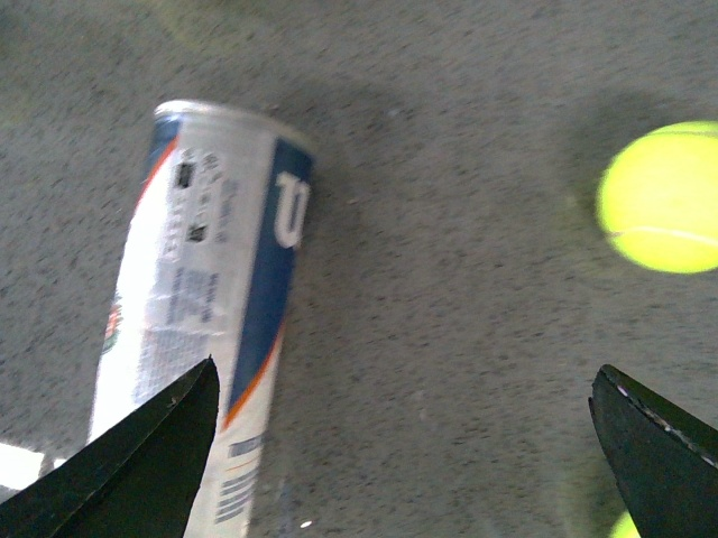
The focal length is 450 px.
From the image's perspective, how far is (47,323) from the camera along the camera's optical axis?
263 millimetres

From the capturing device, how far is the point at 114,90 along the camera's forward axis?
27.1 cm

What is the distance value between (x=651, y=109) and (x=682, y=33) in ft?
0.152

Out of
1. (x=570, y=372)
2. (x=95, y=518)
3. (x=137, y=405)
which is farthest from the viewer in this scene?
(x=570, y=372)

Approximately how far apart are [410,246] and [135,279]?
138mm

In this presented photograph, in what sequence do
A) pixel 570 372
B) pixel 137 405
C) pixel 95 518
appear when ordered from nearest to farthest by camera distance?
1. pixel 95 518
2. pixel 137 405
3. pixel 570 372

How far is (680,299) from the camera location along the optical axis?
0.763 ft

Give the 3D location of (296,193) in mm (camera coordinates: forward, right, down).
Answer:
(207, -29, -38)

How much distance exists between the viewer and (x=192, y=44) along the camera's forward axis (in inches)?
10.58

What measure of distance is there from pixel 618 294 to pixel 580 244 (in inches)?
1.28

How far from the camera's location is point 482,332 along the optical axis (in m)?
0.241

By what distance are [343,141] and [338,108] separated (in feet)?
0.067

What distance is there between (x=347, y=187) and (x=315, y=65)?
7.6 centimetres

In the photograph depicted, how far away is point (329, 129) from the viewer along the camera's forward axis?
25.7cm

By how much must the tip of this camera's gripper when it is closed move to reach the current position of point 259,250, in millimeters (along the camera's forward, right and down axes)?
(91, -51, -33)

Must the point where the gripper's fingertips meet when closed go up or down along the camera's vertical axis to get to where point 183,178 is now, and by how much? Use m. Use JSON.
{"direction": "up", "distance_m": 0.062}

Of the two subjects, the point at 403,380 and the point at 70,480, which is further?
the point at 403,380

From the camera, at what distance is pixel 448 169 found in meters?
0.249

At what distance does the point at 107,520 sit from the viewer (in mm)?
64

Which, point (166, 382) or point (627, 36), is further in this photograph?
point (627, 36)

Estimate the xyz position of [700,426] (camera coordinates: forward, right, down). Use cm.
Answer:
(7.8, 6.0, 2.7)

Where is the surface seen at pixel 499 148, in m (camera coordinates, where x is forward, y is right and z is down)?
(0.247, 0.078, -0.070)

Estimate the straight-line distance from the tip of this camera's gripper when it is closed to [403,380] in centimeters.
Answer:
14.7

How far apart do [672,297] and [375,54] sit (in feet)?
0.692

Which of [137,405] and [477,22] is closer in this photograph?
[137,405]

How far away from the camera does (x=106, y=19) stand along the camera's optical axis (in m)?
0.276

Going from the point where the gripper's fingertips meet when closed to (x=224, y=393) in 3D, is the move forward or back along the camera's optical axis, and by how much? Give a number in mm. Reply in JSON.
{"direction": "forward", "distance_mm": 87}
